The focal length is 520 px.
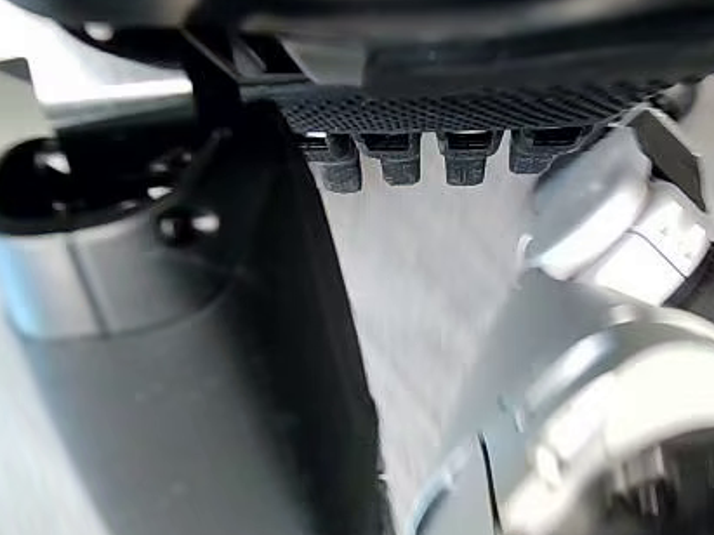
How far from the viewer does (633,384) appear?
91mm

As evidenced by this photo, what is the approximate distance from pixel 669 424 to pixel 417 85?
0.203ft

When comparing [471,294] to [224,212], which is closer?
[224,212]

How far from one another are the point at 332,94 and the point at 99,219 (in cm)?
4.0

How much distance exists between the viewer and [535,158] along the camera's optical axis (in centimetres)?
12.3

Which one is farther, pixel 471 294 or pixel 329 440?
pixel 471 294

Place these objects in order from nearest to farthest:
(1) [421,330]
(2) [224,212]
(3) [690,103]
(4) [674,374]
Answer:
(2) [224,212], (4) [674,374], (3) [690,103], (1) [421,330]

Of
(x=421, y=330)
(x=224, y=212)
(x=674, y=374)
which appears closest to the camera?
(x=224, y=212)

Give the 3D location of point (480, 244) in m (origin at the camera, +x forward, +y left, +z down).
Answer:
(0.623, -0.150, -0.028)

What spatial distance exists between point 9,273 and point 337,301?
0.034m

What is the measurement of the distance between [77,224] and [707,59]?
63mm

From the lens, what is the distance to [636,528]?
6.2 cm

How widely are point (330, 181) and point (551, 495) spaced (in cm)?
9.4

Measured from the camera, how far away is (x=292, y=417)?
61 mm

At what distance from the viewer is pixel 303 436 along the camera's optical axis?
6.3cm

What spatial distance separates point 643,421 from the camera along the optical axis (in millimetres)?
79

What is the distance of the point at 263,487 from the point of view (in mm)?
62

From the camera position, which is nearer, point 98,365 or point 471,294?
point 98,365

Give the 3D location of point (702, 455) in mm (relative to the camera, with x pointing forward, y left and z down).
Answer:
(64, -46, 25)

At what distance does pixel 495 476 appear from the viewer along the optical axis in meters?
0.087

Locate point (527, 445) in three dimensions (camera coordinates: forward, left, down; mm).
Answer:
(88, -30, 31)

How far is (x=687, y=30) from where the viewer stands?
4.7 centimetres

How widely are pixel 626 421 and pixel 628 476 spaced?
0.045 feet
